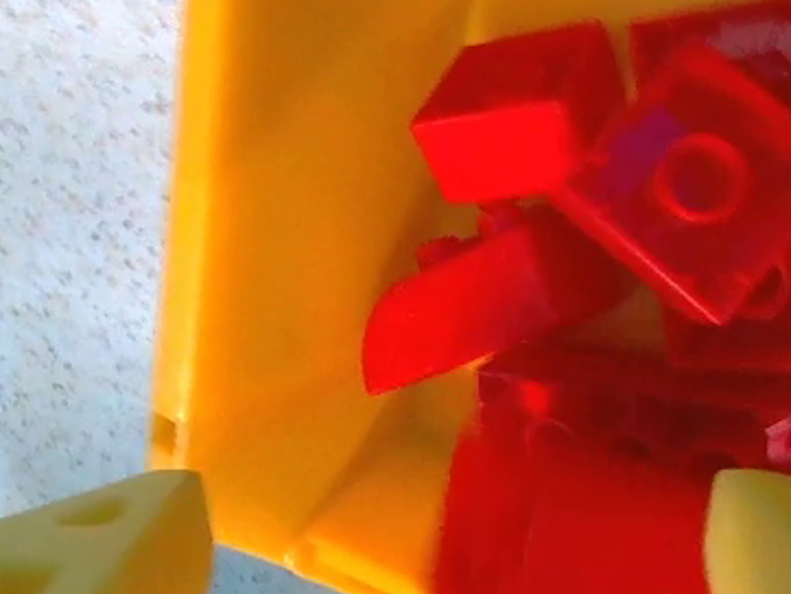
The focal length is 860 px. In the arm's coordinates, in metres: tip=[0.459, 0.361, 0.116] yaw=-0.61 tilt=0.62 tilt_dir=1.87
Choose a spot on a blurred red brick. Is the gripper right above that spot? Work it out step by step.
Blurred red brick: pixel (606, 547)
Spot straight below the gripper: (658, 347)
Gap right in the image ≈ 0.003 m
Gap up in the image ≈ -0.020 m
Image right, in the arm's axes = (cos(yaw), sin(yaw)) = (cos(-0.61), sin(-0.61)) = (0.820, -0.573)
Image up, in the arm's axes = (-sin(yaw), cos(yaw)) = (0.573, 0.820)
Move = gap right · image right + gap up · image up = 0.003 · (0.820, -0.573) + (-0.020) · (0.573, 0.820) = (-0.009, -0.018) m
Target = tip + move = (0.459, 0.361) + (-0.009, -0.018) = (0.450, 0.343) m
Length of the move = √((-0.009)² + (-0.018)²) = 0.02012 m
Lined up (within 0.02 m)? 0.02012 ≥ 0.02, so no
